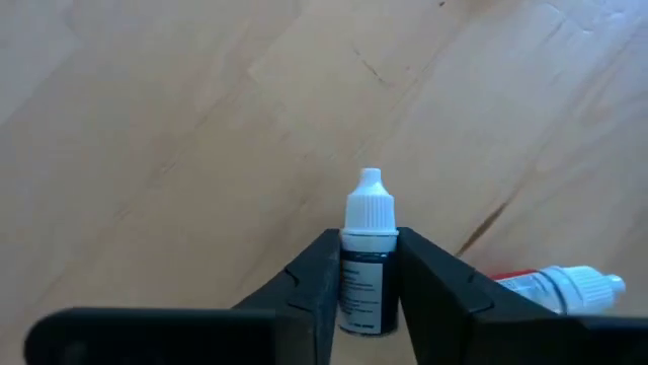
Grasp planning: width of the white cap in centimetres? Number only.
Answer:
1.5
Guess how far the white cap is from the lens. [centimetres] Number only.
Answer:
9.9
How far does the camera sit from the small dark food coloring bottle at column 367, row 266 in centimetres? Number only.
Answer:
9.4
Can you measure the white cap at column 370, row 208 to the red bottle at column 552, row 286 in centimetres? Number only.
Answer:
6.2
